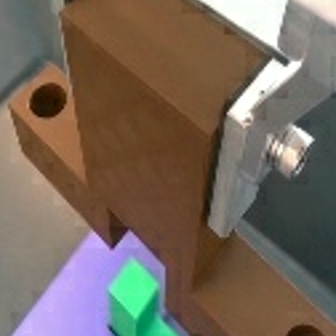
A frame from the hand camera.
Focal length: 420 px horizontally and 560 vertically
Query: Is it the case that the surface at [102, 155] lies farther from the camera than the surface at [75, 302]?
Result: Nope
Query: Am I right that the surface at [262, 84] is closer to the camera than the surface at [225, 315], or not?
Result: Yep
Query: The surface at [185, 260] closer than 0.071 metres to the lens?
Result: Nope
